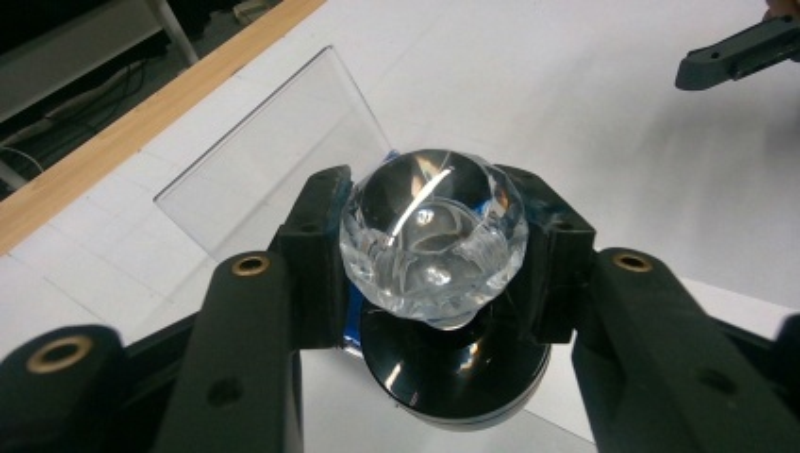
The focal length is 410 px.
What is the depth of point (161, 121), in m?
0.410
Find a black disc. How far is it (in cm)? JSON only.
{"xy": [459, 374], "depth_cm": 9.6}
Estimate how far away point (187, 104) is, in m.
0.423
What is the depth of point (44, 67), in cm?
129.9
